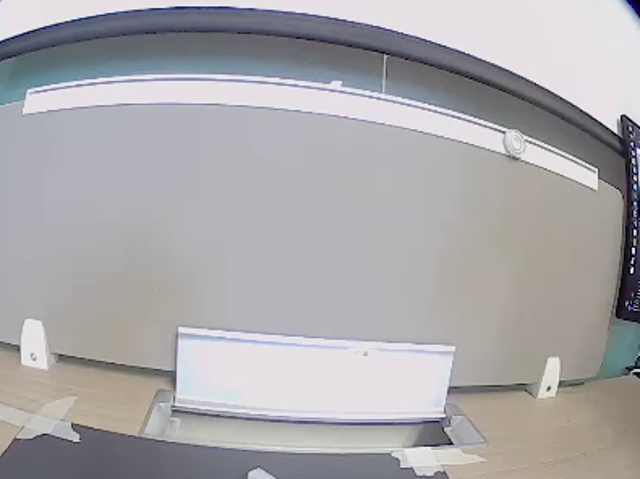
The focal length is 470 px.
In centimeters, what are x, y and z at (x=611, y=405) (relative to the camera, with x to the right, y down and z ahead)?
(47.6, 23.7, 49.2)

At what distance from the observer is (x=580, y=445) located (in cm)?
38.2

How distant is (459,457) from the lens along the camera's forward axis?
1.260 ft

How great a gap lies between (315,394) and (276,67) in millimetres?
373

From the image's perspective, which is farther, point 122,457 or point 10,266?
point 10,266

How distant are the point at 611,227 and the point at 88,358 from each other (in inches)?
29.69

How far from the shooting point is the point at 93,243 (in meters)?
0.448

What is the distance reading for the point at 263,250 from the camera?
47.3 cm

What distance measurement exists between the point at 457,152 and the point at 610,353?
540 millimetres

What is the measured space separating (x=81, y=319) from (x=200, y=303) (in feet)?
0.478

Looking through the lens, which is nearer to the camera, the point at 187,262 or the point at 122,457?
the point at 122,457

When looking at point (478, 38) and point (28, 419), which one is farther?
point (478, 38)

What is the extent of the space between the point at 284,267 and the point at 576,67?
0.558 metres

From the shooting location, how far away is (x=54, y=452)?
28.7cm

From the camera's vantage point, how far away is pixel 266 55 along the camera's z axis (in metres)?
0.491

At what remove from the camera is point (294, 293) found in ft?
1.587

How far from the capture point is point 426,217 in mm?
491

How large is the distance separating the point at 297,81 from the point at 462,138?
194mm

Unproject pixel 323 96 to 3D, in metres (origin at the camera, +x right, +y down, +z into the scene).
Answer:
(0.006, -0.152, 0.460)

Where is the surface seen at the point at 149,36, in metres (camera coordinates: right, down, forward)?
(-0.203, -0.265, 0.473)

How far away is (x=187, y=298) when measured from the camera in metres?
0.470

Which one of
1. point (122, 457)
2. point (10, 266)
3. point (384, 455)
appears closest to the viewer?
point (122, 457)

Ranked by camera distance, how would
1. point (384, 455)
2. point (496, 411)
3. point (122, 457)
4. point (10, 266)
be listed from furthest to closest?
point (496, 411) → point (10, 266) → point (384, 455) → point (122, 457)
